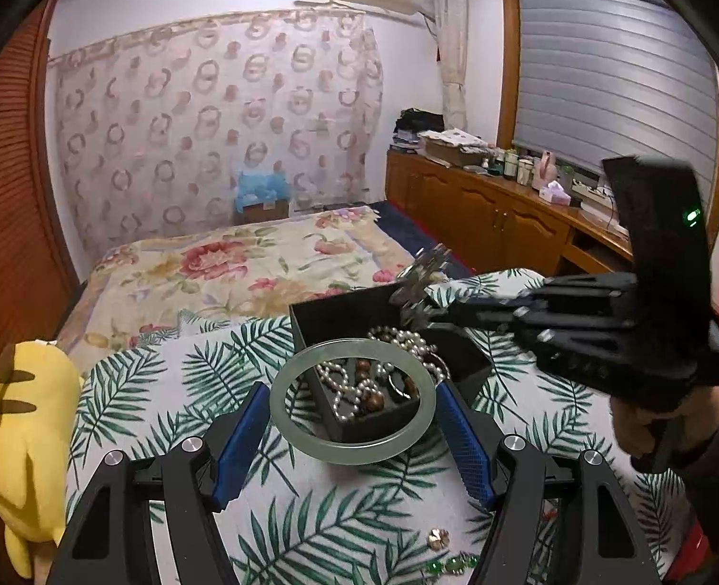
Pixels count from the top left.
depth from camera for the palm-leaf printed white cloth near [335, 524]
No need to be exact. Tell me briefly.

The range from the camera to the palm-leaf printed white cloth near [335, 524] is 0.15 metres.

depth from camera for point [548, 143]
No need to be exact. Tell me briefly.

The range from the camera to point [548, 143] is 1.36 metres.

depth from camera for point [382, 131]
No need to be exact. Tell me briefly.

The range from the camera to point [382, 131] is 2.02 metres.

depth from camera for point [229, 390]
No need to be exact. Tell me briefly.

The range from the camera to point [229, 390] is 0.24 metres.

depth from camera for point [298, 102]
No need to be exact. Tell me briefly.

The range from the camera to point [298, 102] is 1.65 metres.

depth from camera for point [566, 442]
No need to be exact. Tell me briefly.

The range from the camera to point [566, 442] is 0.19 metres.

